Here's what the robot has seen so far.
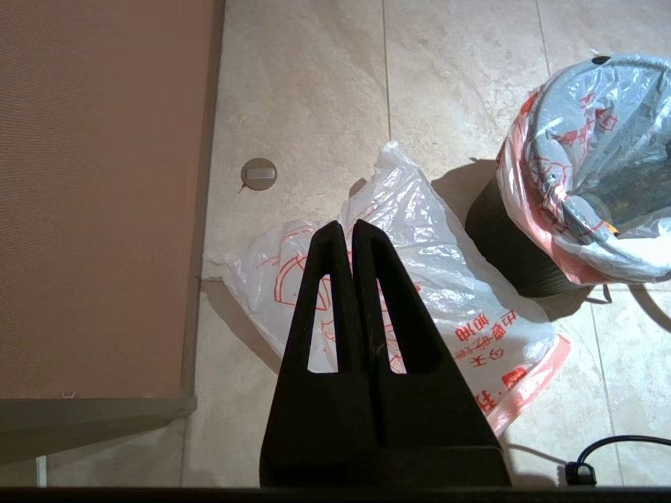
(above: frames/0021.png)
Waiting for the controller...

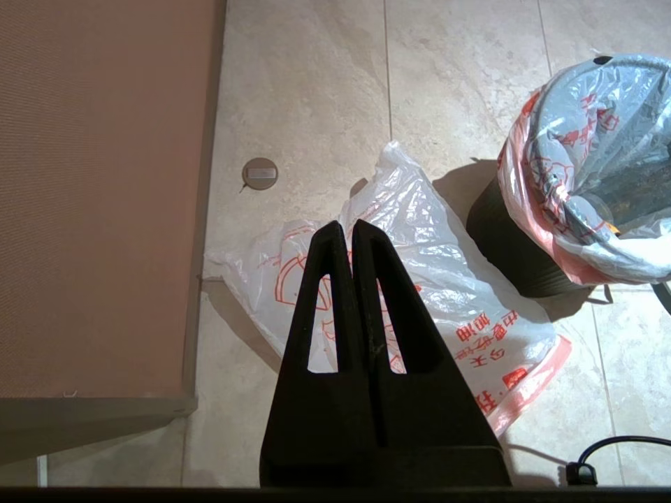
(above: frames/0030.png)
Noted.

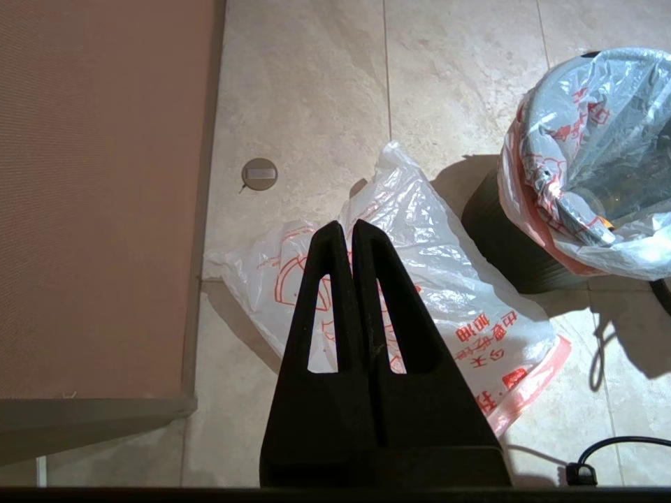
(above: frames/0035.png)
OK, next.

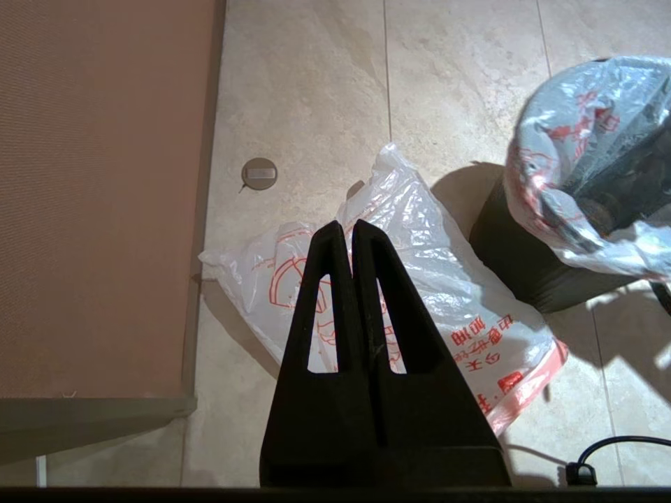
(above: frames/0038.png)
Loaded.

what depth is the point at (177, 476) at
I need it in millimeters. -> Approx. 597 mm.
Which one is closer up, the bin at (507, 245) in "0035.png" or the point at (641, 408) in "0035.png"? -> The bin at (507, 245) in "0035.png".
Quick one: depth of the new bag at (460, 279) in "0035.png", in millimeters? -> Approx. 599 mm.
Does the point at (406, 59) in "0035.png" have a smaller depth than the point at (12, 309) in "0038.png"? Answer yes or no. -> No.
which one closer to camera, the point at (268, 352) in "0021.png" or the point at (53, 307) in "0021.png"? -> The point at (53, 307) in "0021.png".
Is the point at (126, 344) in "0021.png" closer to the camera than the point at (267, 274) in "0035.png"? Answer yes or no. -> Yes.
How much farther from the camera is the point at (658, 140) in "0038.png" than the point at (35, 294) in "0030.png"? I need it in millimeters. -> 306 mm.
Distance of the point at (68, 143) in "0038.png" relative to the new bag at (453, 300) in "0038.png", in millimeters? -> Approx. 465 mm.
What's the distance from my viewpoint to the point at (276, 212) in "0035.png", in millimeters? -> Approx. 722 mm.
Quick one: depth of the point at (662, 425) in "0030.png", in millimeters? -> Approx. 687 mm.
